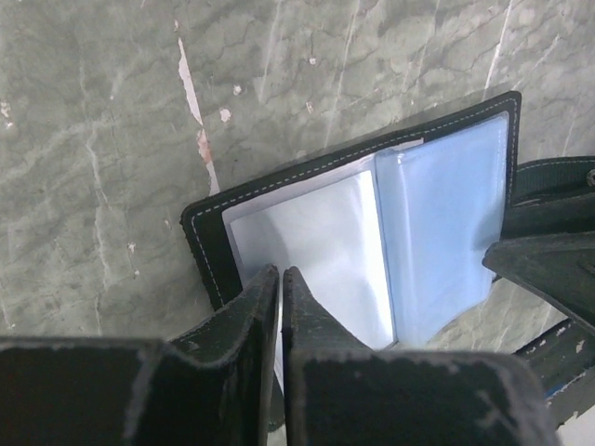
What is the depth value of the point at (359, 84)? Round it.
0.15 metres.
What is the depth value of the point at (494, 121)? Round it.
0.17 metres.
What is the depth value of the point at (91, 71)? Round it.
0.11 metres.
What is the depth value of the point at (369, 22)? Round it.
0.14 metres.
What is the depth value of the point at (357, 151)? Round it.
0.15 metres.
